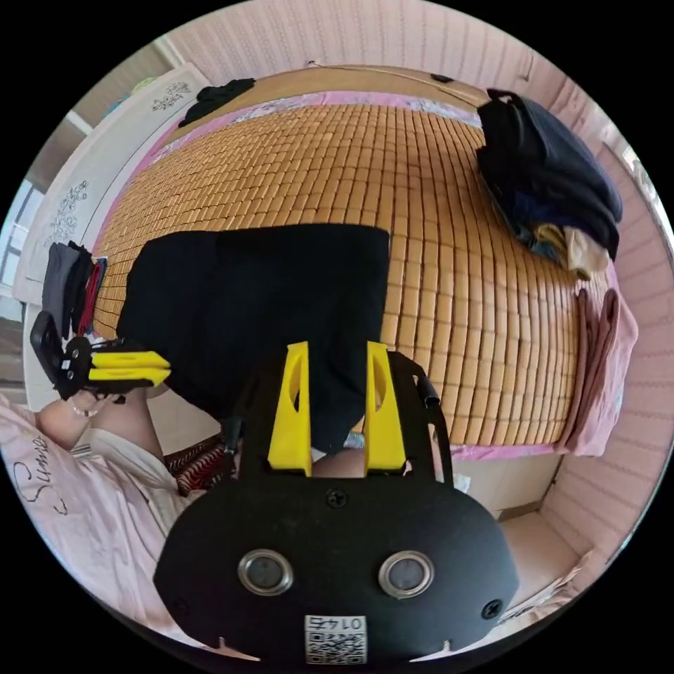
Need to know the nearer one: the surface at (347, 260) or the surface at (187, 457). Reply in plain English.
The closer one is the surface at (347, 260).
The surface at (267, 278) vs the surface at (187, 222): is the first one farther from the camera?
no
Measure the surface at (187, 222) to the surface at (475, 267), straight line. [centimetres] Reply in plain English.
Estimated: 56.7 centimeters.
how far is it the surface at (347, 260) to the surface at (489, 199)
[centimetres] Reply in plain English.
Close to 31.9 centimeters.
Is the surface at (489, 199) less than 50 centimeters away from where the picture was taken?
yes
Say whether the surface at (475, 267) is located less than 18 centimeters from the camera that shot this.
no
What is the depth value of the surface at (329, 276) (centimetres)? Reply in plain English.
About 24.8 centimeters.
